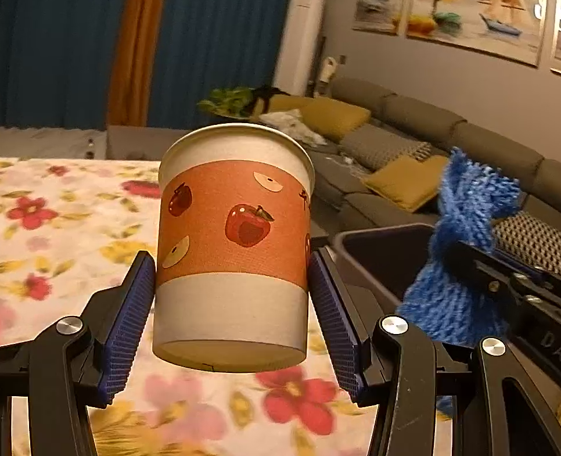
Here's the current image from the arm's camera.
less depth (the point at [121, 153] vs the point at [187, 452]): the point at [187, 452]
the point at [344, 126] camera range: 260 cm
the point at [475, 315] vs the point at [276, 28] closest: the point at [475, 315]
